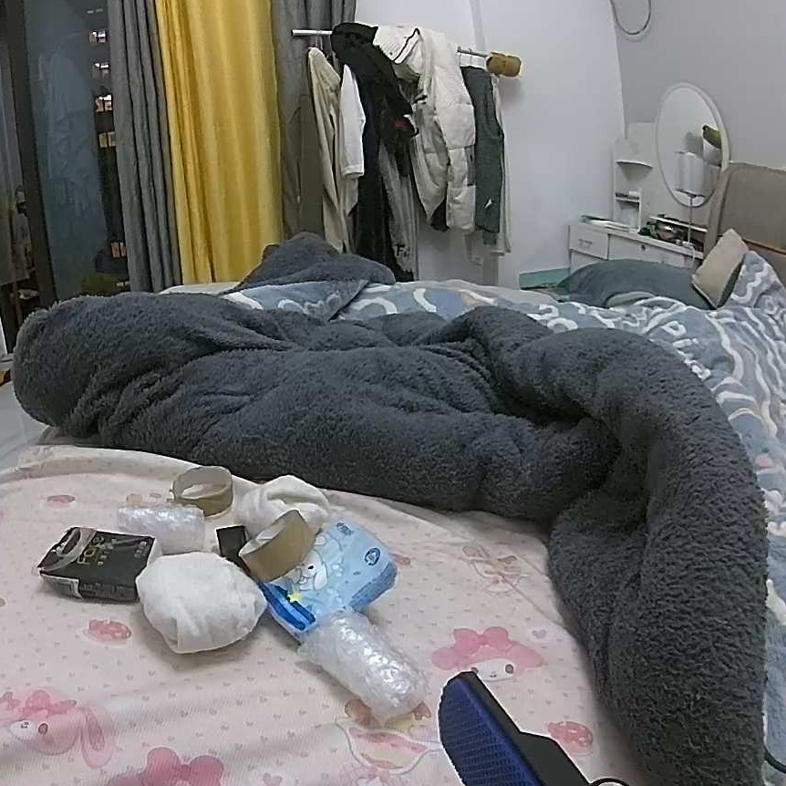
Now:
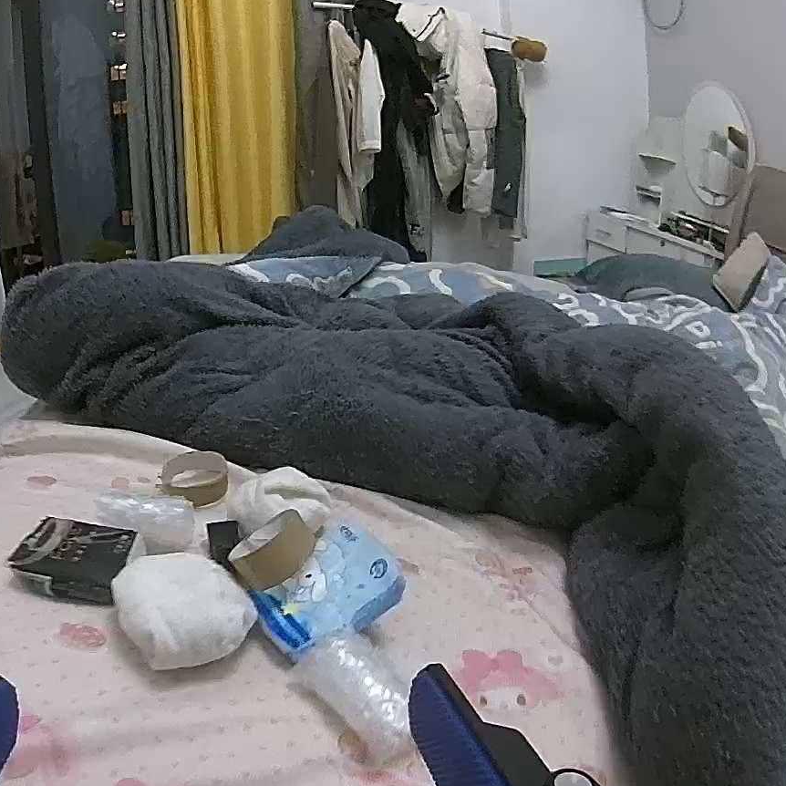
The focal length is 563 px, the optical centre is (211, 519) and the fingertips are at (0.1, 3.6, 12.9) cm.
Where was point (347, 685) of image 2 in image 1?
[349, 656]
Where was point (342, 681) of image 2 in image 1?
[344, 654]
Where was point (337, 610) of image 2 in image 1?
[337, 595]
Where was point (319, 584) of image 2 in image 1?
[320, 574]
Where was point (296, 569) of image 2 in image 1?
[299, 562]
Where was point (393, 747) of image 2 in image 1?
[393, 708]
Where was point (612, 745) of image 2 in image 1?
[595, 704]
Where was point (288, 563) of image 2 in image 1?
[292, 557]
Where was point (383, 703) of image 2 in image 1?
[382, 669]
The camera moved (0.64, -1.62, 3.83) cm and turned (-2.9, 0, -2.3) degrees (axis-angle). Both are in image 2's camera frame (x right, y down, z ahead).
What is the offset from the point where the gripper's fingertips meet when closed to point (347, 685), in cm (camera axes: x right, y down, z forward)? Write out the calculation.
Same point in image 1: (349, 656)
Lens distortion: small
Without the rotation = (349, 656) rotated by (2.9, 0, 2.3) degrees = (342, 632)
Parallax in y = 632 - 685 = -53 px
Pixels from centre = 632 - 519 = 113 px
Depth = (focal length × move down - pixels from centre × move ahead) / parallax = (563 × (-1.62) - 113 × 3.83) / (-53) = (-912.06 - 432.79) / (-53) = -1344.85 / (-53) = 25.4 cm
Right of the camera ≈ 6.4 cm
Down from the camera ≈ 7.8 cm
Offset = (right, down, depth) - fingertips = (6.4, 7.8, 25.4) - (0.1, 3.6, 12.9) = (6.3, 4.2, 12.5) cm
Between the fingers? no
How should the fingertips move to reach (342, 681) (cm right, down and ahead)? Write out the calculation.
Same point in image 1: (344, 654)
Lens distortion: small
Without the rotation = (344, 654) rotated by (2.9, 0, 2.3) degrees = (338, 629)
Parallax in y = 629 - 681 = -52 px
Pixels from centre = 629 - 519 = 110 px
Depth = (focal length × move down - pixels from centre × move ahead) / parallax = (563 × (-1.62) - 110 × 3.83) / (-52) = (-912.06 - 421.3) / (-52) = -1333.36 / (-52) = 25.6 cm
Right of the camera ≈ 6.3 cm
Down from the camera ≈ 7.7 cm
Offset = (right, down, depth) - fingertips = (6.3, 7.7, 25.6) - (0.1, 3.6, 12.9) = (6.2, 4.1, 12.7) cm
Between the fingers? no
